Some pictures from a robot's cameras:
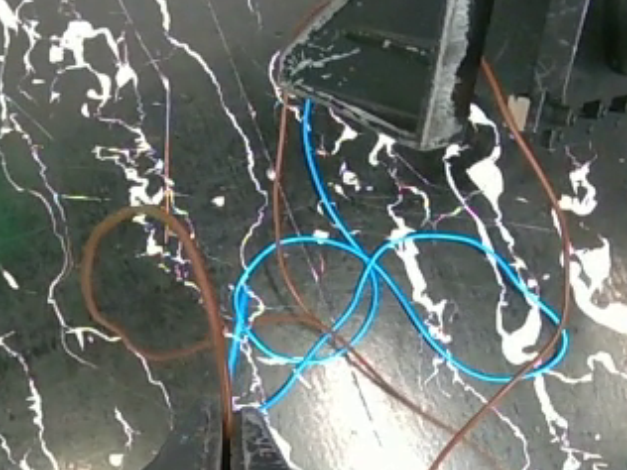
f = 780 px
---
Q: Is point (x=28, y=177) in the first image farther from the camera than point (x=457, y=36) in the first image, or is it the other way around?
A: Point (x=28, y=177) in the first image.
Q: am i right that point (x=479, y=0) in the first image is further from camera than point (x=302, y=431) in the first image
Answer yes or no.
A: No.
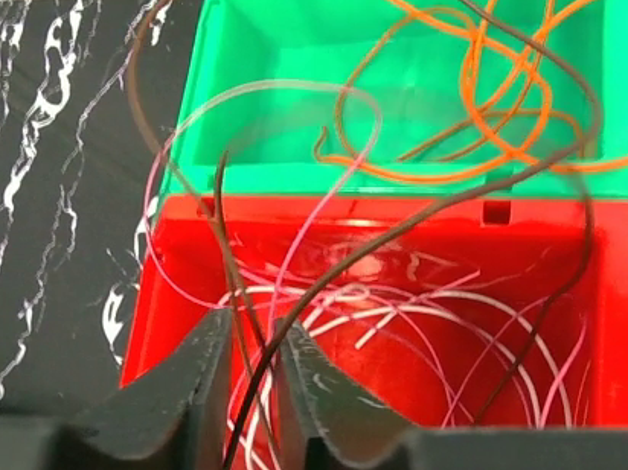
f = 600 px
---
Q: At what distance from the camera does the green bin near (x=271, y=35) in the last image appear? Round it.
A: 12in.
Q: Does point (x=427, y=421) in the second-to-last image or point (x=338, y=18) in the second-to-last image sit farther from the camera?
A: Point (x=427, y=421) in the second-to-last image.
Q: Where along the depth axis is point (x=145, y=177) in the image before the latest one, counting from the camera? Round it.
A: 14in.
